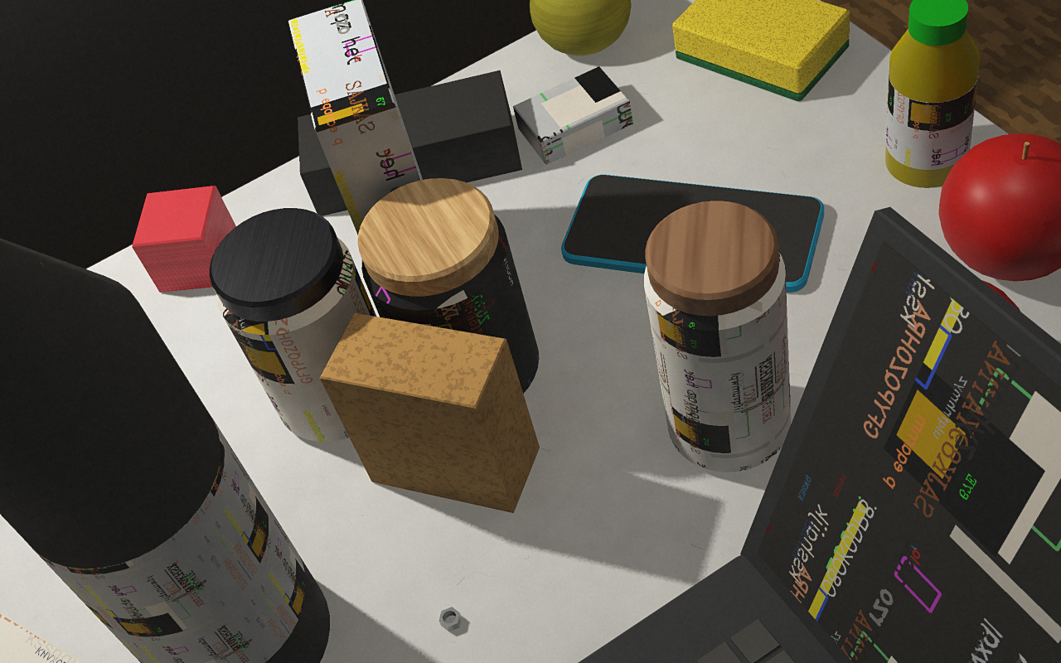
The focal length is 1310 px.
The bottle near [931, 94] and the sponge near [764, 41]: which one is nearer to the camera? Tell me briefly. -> That would be the bottle.
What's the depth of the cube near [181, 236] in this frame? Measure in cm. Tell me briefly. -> I'd estimate 78.8 centimeters.
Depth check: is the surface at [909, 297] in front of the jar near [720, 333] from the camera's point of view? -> Yes.
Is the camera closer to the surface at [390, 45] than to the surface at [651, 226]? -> No.
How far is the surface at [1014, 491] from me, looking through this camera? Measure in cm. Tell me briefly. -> Approximately 47.6 centimeters.
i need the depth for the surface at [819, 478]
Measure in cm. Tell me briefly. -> 56.7 centimeters, roughly.
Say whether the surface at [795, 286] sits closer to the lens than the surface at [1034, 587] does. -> No.
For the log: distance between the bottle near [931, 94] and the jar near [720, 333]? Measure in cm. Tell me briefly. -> Close to 23.2 centimeters.
